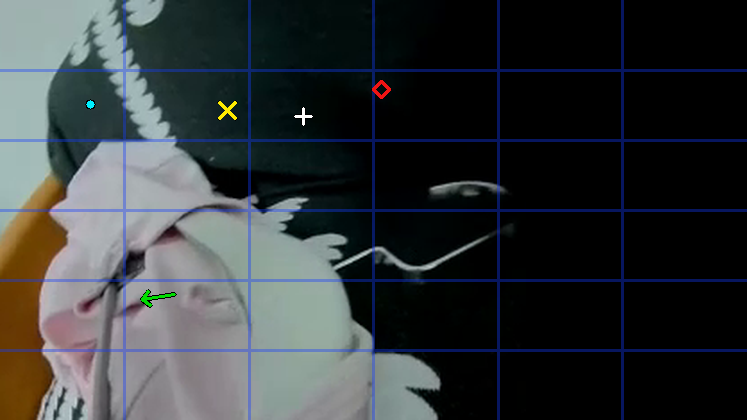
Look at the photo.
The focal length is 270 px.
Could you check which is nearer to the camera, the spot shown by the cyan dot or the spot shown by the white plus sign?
the spot shown by the white plus sign
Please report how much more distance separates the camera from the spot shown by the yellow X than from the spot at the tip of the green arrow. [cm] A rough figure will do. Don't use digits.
ten centimetres
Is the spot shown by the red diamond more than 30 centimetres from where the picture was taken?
no
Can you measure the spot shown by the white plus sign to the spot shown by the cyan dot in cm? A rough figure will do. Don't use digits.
twenty-nine centimetres
